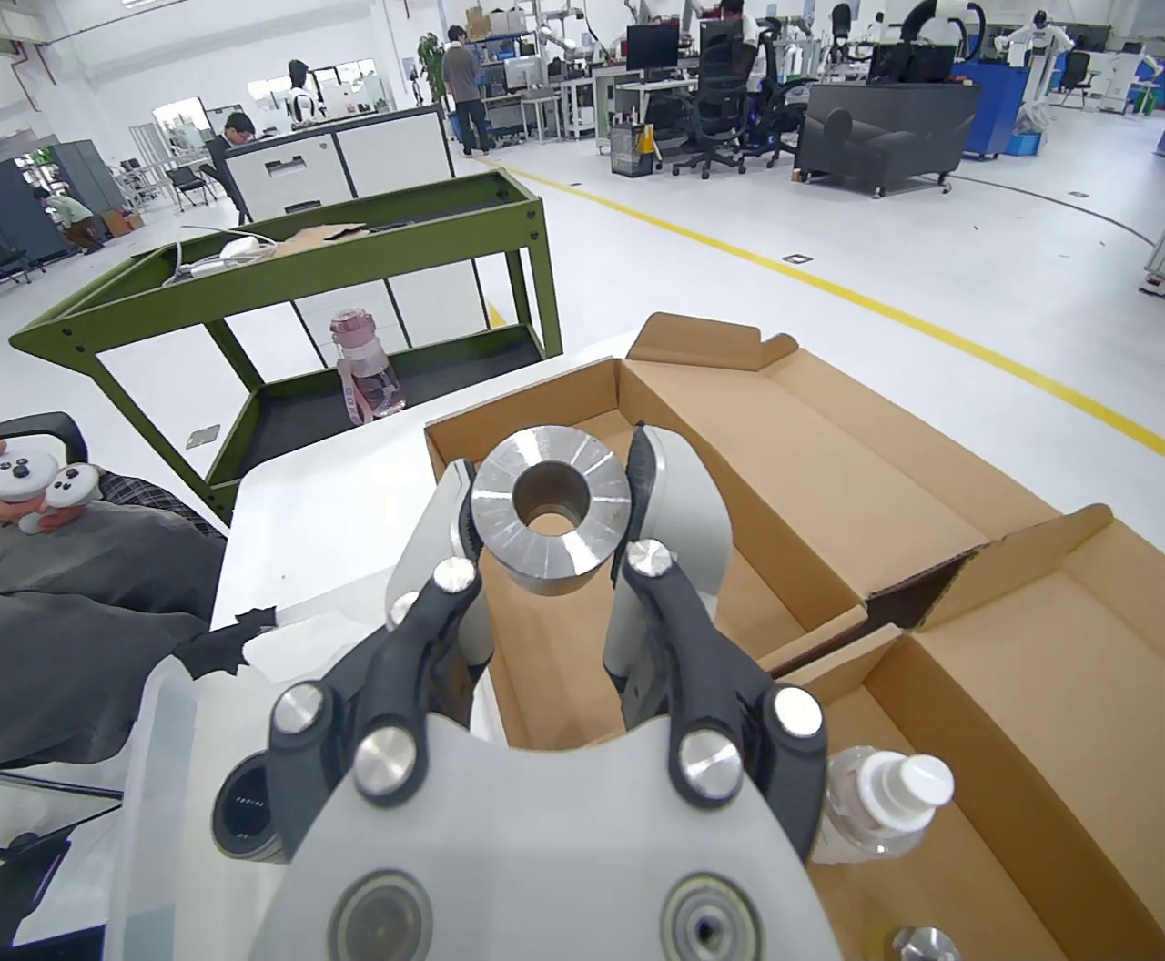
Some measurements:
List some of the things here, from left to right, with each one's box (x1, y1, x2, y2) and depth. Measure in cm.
1. green metal cart: [10, 170, 562, 522]; 56.1 cm
2. cardboard box: [101, 211, 134, 238]; 451.6 cm
3. black office chair: [166, 166, 209, 212]; 486.1 cm
4. pink water bottle: [330, 309, 405, 425]; 86.9 cm
5. cardboard box: [427, 325, 865, 749]; 31.1 cm
6. cardboard box: [466, 6, 491, 41]; 469.8 cm
7. computer monitor: [626, 24, 679, 70]; 357.3 cm
8. black office chair: [672, 21, 756, 179]; 351.1 cm
9. black office chair: [742, 28, 815, 168]; 351.4 cm
10. clear plastic bottle: [811, 745, 954, 864]; 14.0 cm

